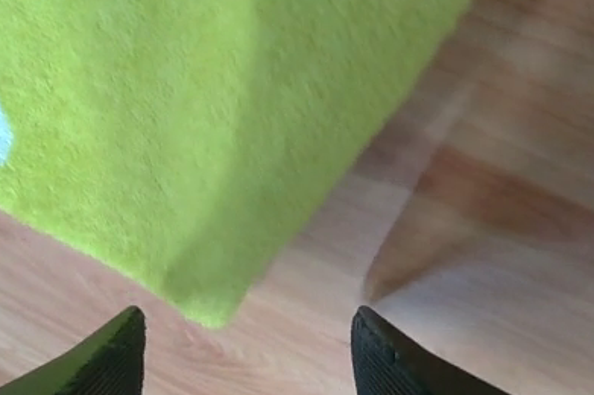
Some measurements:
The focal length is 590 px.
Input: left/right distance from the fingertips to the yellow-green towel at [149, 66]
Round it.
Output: 2 cm left
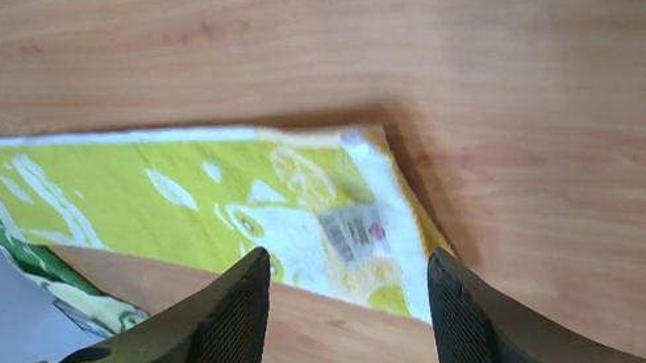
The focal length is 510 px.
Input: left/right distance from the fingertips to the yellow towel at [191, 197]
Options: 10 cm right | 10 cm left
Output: 10 cm left
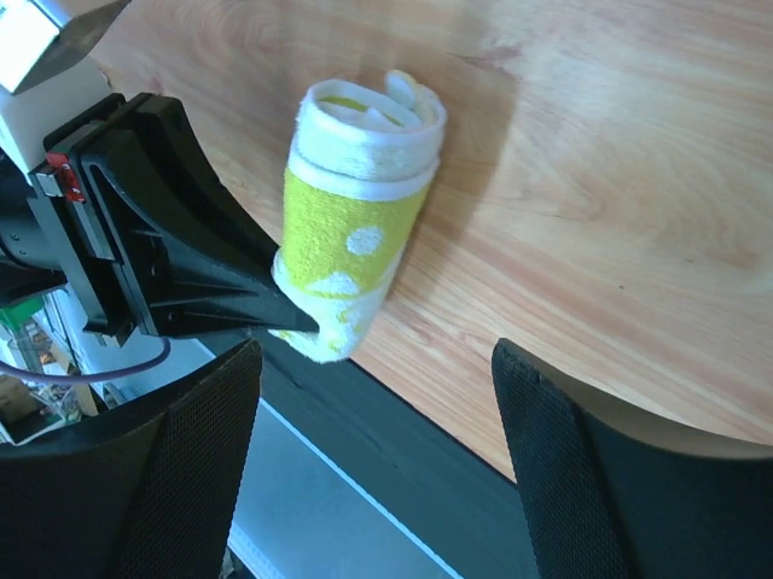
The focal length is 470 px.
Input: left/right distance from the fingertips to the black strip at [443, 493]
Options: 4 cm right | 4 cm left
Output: 4 cm right
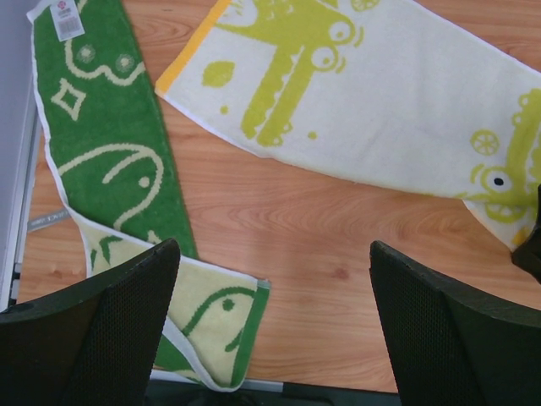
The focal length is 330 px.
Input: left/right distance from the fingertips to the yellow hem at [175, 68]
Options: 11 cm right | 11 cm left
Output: 11 cm left
